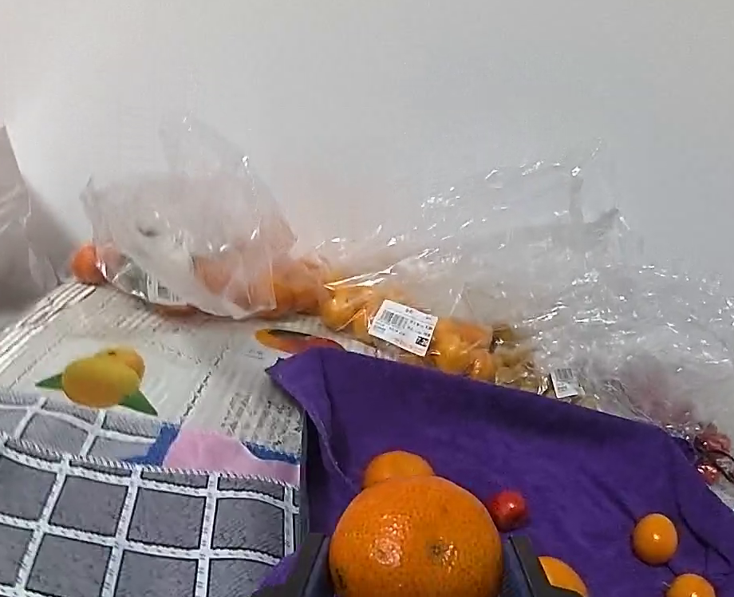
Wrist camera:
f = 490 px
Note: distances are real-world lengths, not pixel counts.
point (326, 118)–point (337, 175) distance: 6.1 centimeters
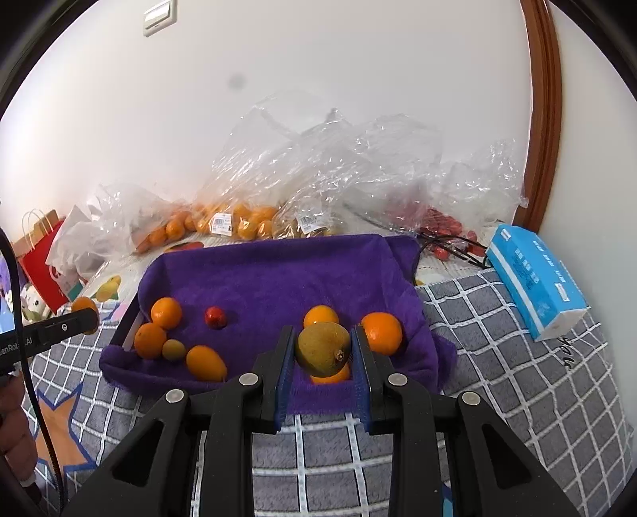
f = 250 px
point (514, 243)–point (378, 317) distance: 21.0 centimeters
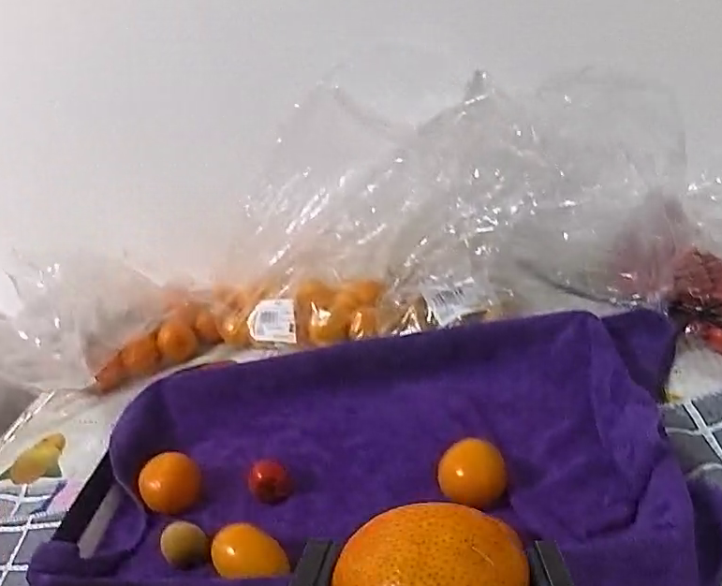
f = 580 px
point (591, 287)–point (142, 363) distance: 41.2 centimeters
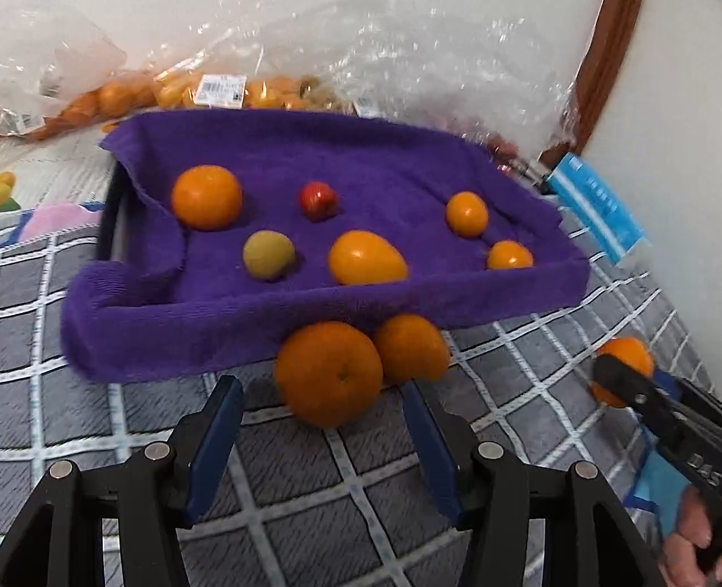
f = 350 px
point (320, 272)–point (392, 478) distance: 11.0 centimeters
